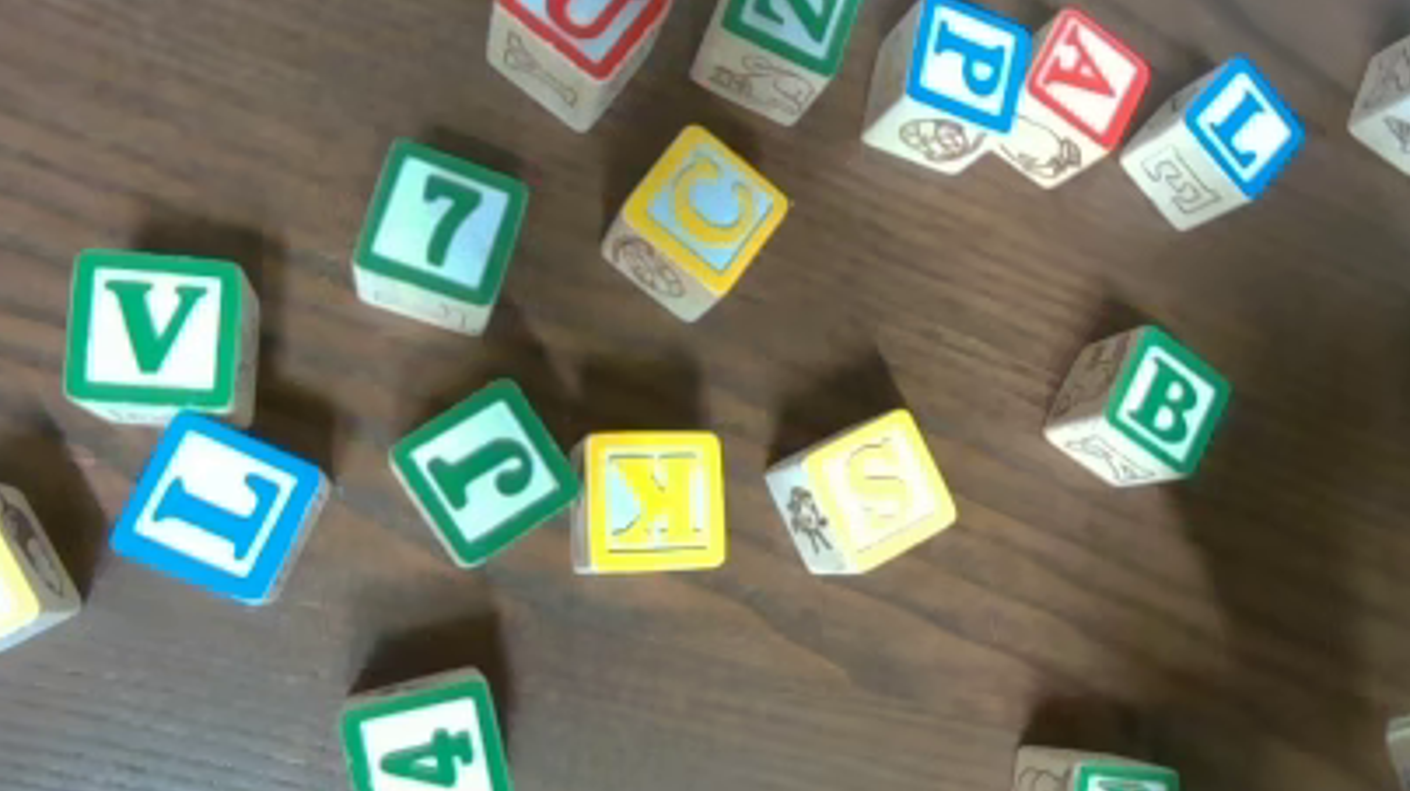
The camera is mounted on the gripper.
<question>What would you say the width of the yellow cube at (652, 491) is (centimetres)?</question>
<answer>Approx. 3.2 centimetres.</answer>
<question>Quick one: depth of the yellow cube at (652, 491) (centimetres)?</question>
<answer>Approx. 24.9 centimetres.</answer>
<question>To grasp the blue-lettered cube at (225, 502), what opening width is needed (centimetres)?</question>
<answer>Approx. 3.2 centimetres.</answer>
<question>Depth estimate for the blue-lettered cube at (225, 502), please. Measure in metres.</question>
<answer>Approx. 0.223 metres.</answer>
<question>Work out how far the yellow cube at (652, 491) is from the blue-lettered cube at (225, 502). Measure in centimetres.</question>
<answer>Approx. 8.6 centimetres.</answer>
